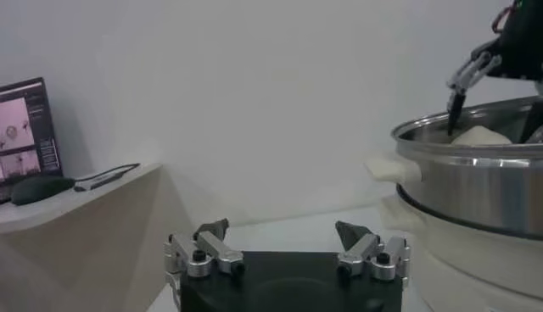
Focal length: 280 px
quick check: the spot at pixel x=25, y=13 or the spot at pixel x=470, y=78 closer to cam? The spot at pixel x=470, y=78
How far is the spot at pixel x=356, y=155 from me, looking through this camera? 665 mm
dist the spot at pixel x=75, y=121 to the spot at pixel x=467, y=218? 884 mm
